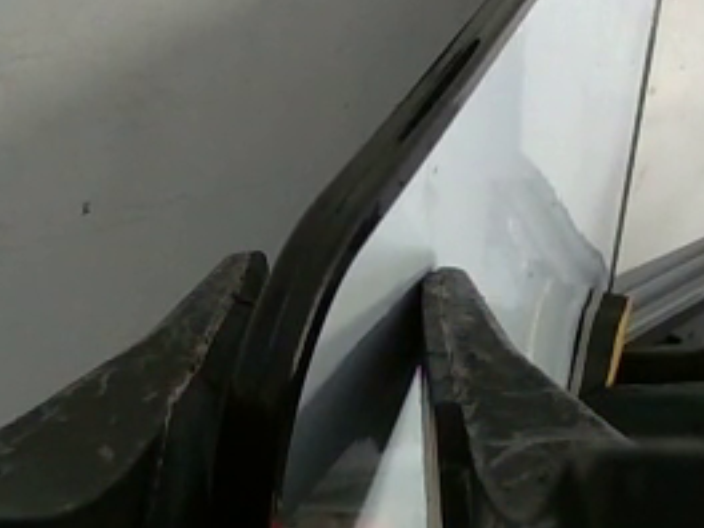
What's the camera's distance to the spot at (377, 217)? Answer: Around 5.3 inches
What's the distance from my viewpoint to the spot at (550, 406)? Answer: Around 3.7 inches
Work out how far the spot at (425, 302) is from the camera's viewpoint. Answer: Around 5.1 inches
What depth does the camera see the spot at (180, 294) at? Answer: Around 12.0 inches
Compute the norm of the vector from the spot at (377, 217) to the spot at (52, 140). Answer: Around 5.4 inches
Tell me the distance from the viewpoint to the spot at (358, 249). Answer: Around 5.1 inches
